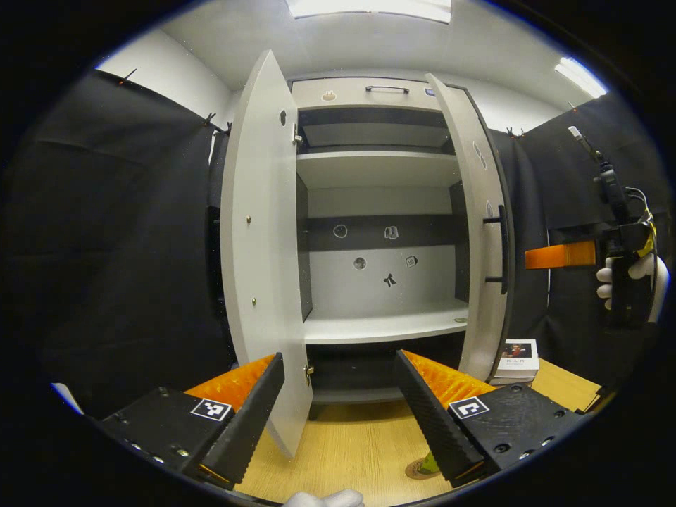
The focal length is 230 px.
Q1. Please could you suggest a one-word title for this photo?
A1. Cupboard

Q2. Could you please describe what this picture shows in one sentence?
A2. A wide-angle view past two black and orange gripper fingers shows an open cabinet with pale shelves, standing between black curtains, with another gripper held at the right.

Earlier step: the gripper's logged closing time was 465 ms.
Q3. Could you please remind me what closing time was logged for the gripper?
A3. 465 ms

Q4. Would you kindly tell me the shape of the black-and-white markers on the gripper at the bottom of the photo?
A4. Roughly square

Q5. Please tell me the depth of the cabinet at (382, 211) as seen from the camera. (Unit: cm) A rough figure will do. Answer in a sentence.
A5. The distance between the lens and the cabinet at (382, 211) is 67 cm.

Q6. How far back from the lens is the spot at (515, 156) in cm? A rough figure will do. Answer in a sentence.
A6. From the viewpoint of this photo, the spot at (515, 156) is 77 cm away.

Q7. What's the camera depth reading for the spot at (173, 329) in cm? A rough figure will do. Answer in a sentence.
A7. In camera coordinates, the spot at (173, 329) has a depth of 67 cm.

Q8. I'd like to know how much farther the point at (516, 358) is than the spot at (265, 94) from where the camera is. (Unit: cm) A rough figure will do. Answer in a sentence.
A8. The point at (516, 358) is farther from the camera than the spot at (265, 94) by 22 cm.

